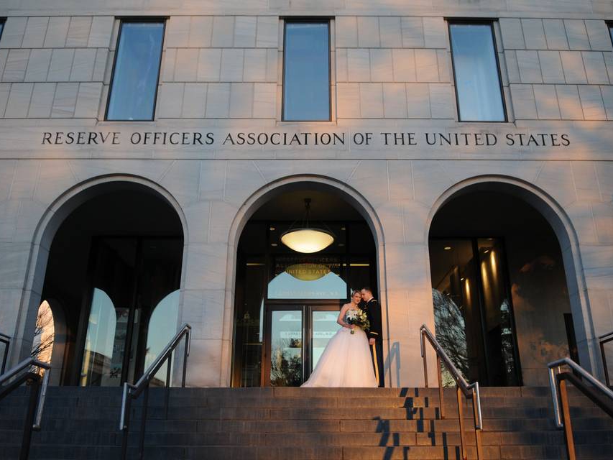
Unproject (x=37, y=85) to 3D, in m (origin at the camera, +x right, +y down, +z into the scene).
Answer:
(-5.79, -3.12, 12.59)

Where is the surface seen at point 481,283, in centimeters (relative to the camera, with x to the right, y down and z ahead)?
(461, 141, 1522)

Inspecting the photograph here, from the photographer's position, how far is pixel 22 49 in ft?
42.4

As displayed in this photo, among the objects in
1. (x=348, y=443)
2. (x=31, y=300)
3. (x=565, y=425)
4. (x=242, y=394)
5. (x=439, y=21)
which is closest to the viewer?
(x=565, y=425)

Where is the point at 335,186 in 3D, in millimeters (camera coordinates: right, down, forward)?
(588, -887, 11812)

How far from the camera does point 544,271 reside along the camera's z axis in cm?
1526

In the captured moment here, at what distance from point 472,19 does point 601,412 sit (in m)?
9.24

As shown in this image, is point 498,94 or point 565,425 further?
point 498,94

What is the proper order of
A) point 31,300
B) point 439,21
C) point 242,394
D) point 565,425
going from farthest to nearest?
1. point 439,21
2. point 31,300
3. point 242,394
4. point 565,425

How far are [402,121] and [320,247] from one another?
3381 mm

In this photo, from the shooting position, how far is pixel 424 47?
1298cm

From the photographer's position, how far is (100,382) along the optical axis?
584 inches

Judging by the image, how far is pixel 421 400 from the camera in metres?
8.03

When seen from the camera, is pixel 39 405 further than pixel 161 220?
No

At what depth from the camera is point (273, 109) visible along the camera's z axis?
12.4 m

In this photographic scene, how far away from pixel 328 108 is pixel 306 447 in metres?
8.00

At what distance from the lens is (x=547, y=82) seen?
12617 mm

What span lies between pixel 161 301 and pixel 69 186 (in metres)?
4.76

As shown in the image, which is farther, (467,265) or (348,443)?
(467,265)

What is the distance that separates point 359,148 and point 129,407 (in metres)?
7.39

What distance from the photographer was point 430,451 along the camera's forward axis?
6503mm

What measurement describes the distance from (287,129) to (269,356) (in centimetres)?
561

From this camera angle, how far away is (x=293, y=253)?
15.1 metres
